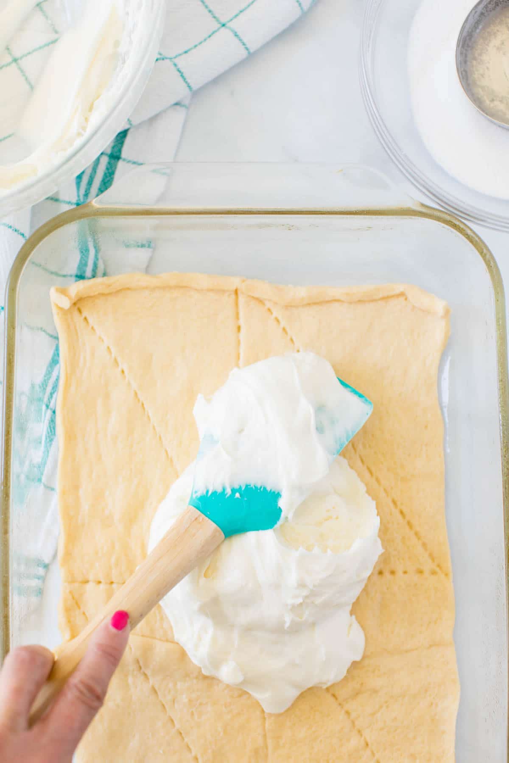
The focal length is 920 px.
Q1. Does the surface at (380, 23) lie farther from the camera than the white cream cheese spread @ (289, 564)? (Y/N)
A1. Y

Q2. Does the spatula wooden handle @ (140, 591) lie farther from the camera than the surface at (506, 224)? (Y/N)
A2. N

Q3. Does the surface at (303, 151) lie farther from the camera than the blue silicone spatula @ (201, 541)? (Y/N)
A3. Y

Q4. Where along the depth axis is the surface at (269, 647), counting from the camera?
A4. 43.5 centimetres, roughly.

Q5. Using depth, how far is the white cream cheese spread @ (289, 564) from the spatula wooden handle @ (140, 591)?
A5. About 6.8 centimetres, straight-line.

